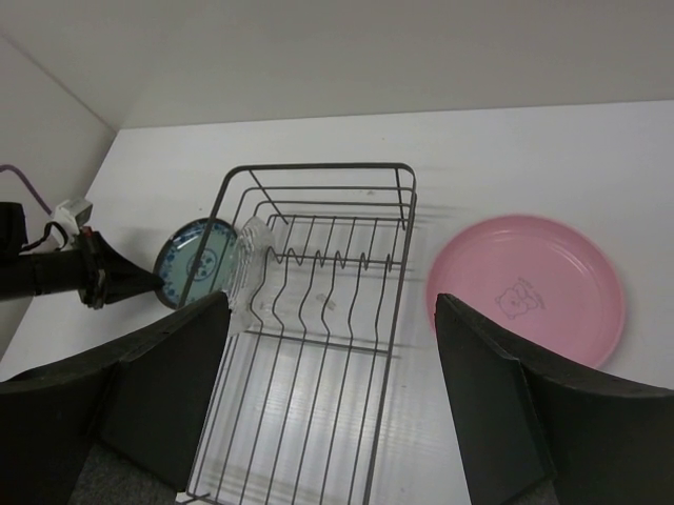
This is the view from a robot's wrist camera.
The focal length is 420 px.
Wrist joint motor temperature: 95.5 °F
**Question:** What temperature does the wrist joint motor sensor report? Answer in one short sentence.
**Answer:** The wrist joint motor is at 95.5 °F.

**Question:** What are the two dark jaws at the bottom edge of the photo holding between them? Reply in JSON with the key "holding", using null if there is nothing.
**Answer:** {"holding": null}

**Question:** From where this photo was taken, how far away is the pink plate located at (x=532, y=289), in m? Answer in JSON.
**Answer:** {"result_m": 0.460}

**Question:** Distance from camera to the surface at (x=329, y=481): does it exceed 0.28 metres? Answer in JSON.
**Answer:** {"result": true}

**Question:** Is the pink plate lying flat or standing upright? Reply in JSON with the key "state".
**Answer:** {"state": "lying flat"}

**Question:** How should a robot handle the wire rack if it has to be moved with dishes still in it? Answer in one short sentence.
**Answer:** Grip it firmly by its frame and move it slowly and level so the dishes don't tip out.

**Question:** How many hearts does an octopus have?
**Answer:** Three hearts

